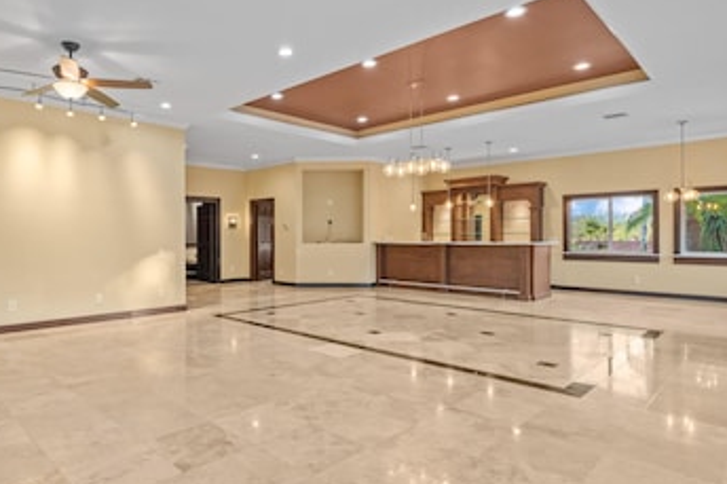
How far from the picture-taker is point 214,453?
105 inches

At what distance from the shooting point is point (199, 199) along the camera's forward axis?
11.0 m

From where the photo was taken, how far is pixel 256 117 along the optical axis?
24.5ft

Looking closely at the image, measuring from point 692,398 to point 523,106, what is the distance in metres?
4.55

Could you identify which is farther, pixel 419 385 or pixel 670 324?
pixel 670 324

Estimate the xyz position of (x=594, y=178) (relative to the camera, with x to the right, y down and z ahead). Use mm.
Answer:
(4493, -1314, 11000)

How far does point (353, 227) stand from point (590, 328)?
5.97 meters

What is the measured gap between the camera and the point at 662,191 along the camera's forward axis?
1038 centimetres

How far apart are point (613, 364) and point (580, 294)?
5.89 metres

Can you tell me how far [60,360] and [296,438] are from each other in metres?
2.97

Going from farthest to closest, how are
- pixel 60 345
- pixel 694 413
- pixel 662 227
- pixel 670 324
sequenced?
pixel 662 227
pixel 670 324
pixel 60 345
pixel 694 413

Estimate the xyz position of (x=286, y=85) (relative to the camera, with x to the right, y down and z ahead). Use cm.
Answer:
(-100, -190, 577)

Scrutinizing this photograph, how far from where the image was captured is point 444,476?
263cm

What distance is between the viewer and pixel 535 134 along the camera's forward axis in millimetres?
9189

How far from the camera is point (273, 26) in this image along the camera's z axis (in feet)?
13.7

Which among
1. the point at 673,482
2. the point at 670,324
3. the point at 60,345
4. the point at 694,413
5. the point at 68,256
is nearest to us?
the point at 673,482

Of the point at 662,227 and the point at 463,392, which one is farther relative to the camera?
the point at 662,227

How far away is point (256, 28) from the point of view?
420cm

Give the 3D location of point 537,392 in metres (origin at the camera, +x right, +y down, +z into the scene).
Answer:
(1.28, 1.16, 4.14)

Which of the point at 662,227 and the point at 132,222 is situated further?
the point at 662,227

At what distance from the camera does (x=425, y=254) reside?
1088cm

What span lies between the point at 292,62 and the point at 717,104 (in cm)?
614

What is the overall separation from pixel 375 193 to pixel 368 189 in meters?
0.21
